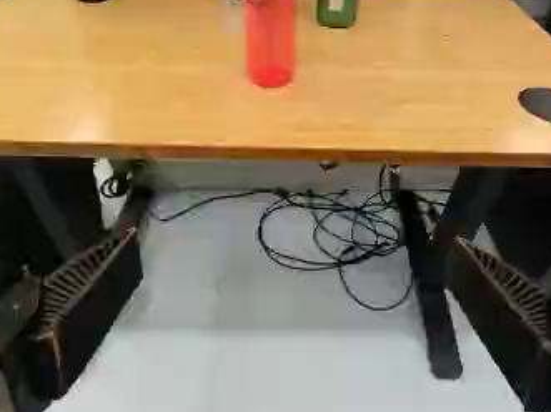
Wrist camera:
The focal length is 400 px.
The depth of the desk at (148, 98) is 52.5cm.
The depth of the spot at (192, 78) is 56.0cm.
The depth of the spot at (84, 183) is 89.7cm.
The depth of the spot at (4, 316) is 12.4cm.
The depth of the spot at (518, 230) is 105.3cm.
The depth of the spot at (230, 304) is 105.8cm.
